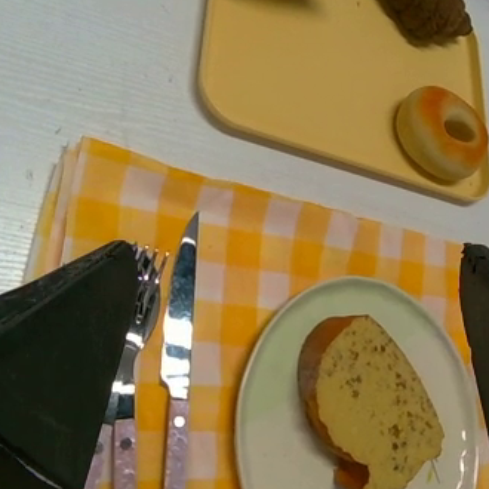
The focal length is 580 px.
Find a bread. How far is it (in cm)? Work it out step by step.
Location: (368, 406)
Opposite edges: (329, 319), (404, 487)
Span in pixels = √((404 − 329)² + (487 − 319)²) = 184 px
Physical span ≈ 11.8 cm
Depth = focal length × physical span / span in pixels = 580 × 11.8 / 184 = 37.2 cm
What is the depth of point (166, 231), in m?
0.374
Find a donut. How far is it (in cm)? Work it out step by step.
Location: (440, 132)
Opposite edges: (406, 97), (477, 168)
Span in pixels = √((477 − 406)² + (168 − 97)²) = 100 px
Physical span ≈ 9.2 cm
Depth = focal length × physical span / span in pixels = 580 × 9.2 / 100 = 53.4 cm
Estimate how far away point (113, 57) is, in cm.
39.4
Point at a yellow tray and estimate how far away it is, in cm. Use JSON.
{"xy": [308, 73], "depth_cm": 48.9}
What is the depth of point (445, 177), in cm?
53.0
